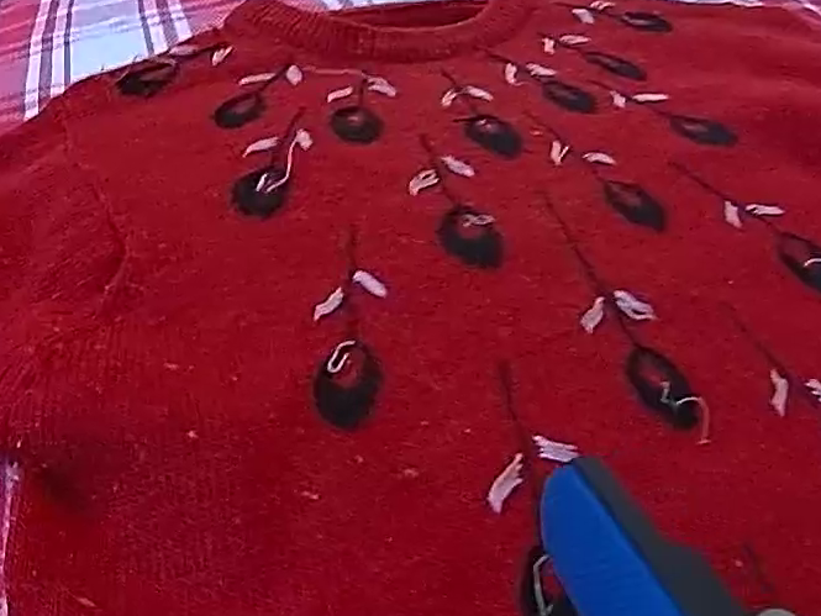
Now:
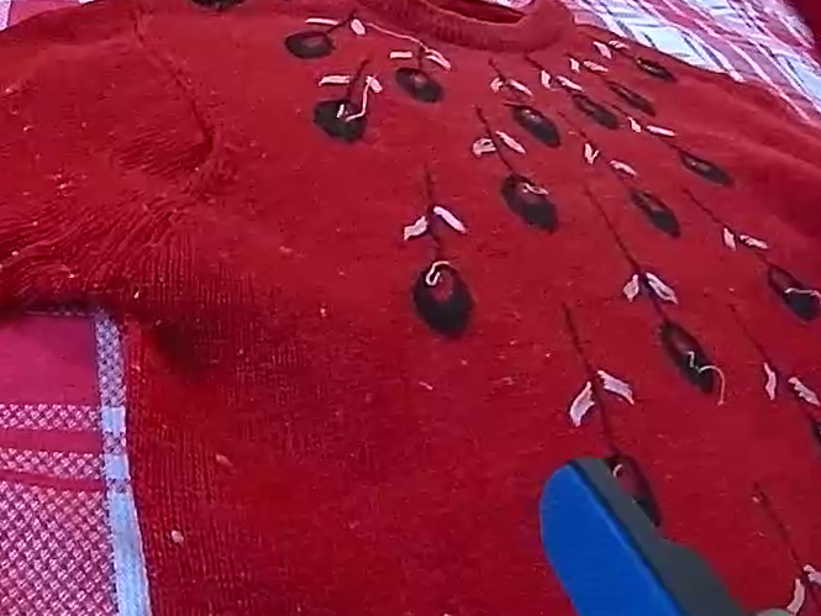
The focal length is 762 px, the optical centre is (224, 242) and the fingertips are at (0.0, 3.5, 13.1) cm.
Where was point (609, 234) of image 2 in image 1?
[570, 252]
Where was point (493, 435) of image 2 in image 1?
[383, 541]
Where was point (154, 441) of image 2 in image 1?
[24, 588]
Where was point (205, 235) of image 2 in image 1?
[91, 365]
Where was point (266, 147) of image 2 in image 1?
[175, 247]
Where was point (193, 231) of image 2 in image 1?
[78, 364]
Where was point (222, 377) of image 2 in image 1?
[98, 514]
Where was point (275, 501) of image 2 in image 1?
out of view
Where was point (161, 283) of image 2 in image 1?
[38, 428]
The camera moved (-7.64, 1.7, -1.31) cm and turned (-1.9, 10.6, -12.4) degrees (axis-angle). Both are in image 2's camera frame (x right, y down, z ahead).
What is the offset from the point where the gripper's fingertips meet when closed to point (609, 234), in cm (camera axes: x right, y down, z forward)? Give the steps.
Match in image 1: (570, 252)
Lens distortion: too large to triangulate
Estimated depth ≈ 25.1 cm
Right of the camera ≈ 14.0 cm
Down from the camera ≈ -0.3 cm
Offset = (right, down, depth) − fingertips = (14.0, -0.3, 25.1) − (0.0, 3.5, 13.1) = (14.0, -3.8, 12.0) cm
Would the fingertips close on that exact spot? no
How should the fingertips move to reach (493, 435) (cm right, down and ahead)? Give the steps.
Match in image 1: (383, 541)
Lens distortion: significant, but it mostly cancels in the depth
Without the rotation = (383, 541) rotated by (1.9, -10.6, 12.4) degrees = (177, 520)
Shift in x = 177 − 493 = -316 px
Pixels from centre = 177 − 224 = -47 px
Depth = (focal length × move right − pixels from centre × move ahead) / shift = (762 × (-7.64) − (-47) × (-1.31)) / (-316) = (-5821.68 − 61.57) / (-316) = -5883.25 / (-316) = 18.6 cm
Right of the camera ≈ 7.0 cm
Down from the camera ≈ 5.0 cm
Offset = (right, down, depth) − fingertips = (7.0, 5.0, 18.6) − (0.0, 3.5, 13.1) = (7.0, 1.5, 5.5) cm
Would the fingertips close on that exact spot? no
